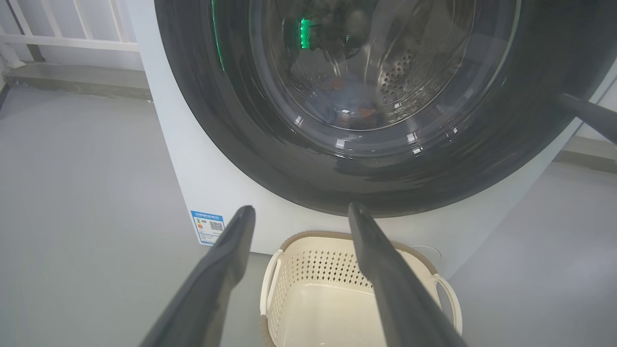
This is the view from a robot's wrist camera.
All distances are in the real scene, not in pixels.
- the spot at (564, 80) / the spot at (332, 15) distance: 25.3 centimeters
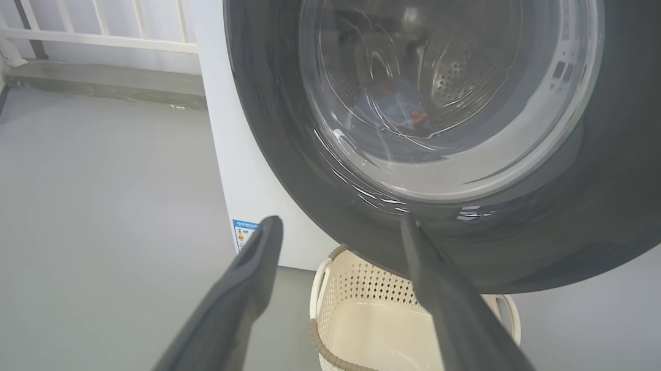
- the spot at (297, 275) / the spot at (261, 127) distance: 35.6 centimeters
